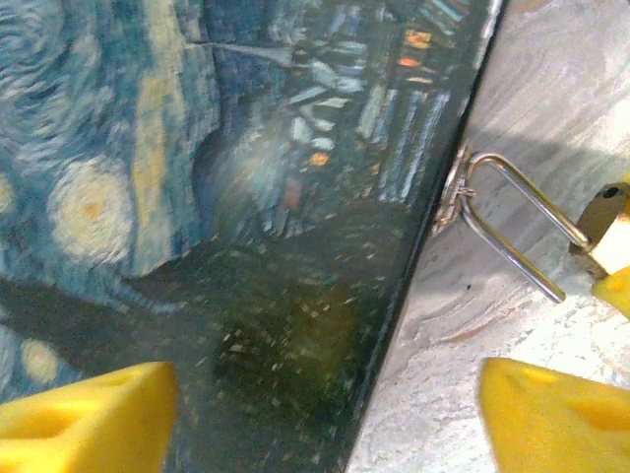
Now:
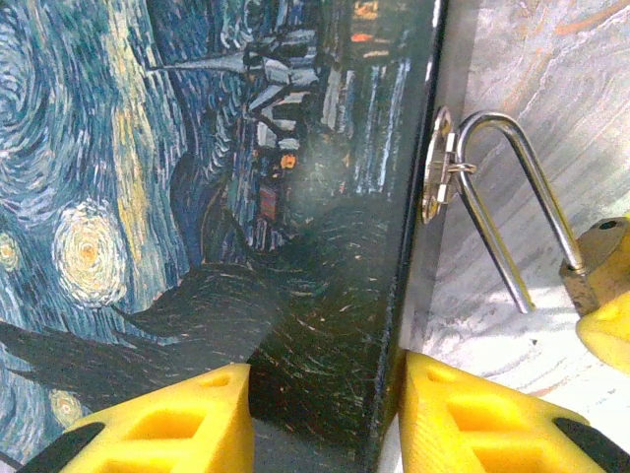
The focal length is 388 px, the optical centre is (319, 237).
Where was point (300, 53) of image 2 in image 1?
moved
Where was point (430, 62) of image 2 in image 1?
moved
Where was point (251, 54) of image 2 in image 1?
moved
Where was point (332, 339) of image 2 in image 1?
moved
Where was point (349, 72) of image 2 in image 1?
moved
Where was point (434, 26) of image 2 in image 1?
moved
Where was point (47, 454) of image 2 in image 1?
on the gripper
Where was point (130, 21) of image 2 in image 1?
out of view
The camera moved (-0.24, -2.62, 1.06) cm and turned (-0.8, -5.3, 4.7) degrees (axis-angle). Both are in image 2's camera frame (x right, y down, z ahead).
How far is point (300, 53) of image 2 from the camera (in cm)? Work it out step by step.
Same point in image 1: it moved, so can't triangulate
Depth ≈ 7.4 cm
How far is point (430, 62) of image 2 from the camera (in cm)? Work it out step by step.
Same point in image 1: it moved, so can't triangulate
Depth ≈ 6.5 cm
